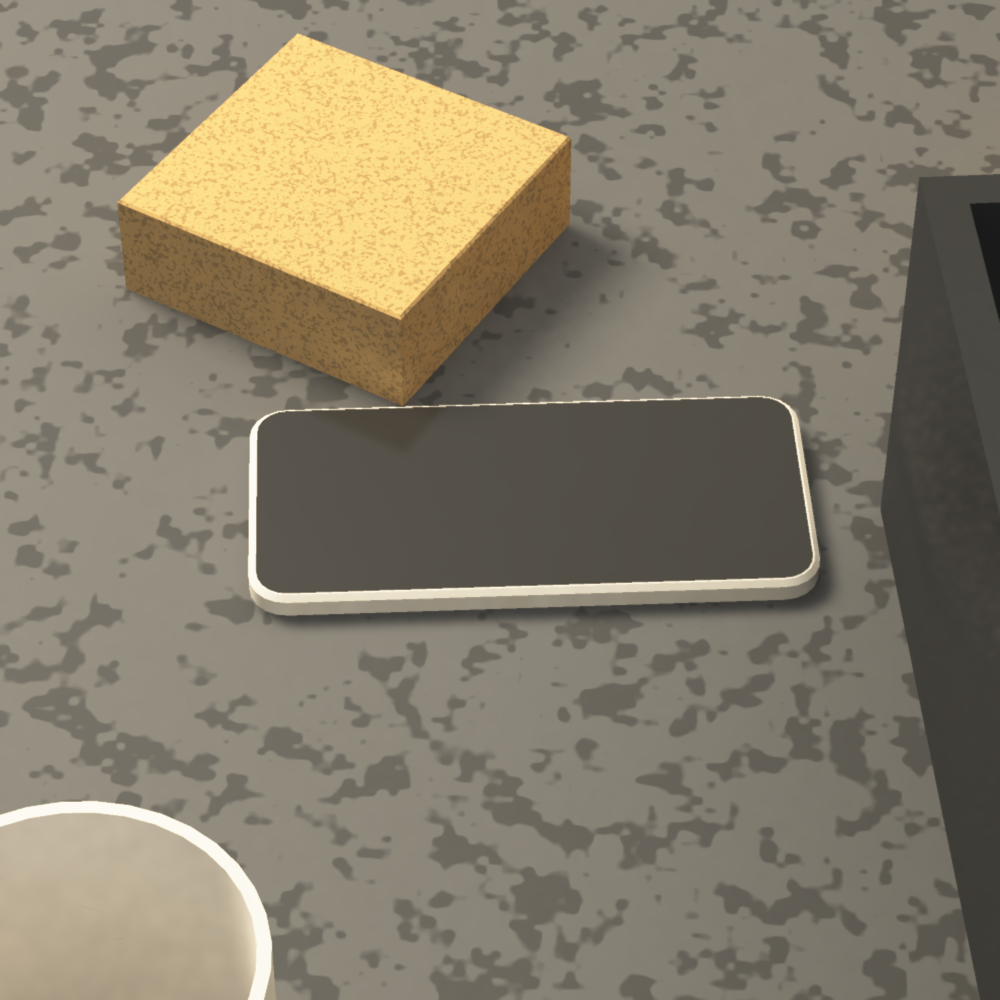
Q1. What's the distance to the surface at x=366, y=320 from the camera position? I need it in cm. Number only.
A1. 94.7

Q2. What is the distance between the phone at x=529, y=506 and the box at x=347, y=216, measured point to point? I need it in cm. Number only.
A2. 10.9

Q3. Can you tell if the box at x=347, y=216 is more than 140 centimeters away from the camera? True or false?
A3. False

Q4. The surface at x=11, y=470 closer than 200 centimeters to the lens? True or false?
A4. True

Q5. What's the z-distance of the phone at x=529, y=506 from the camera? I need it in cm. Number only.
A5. 92.3

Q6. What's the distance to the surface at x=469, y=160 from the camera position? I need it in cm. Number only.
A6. 98.7

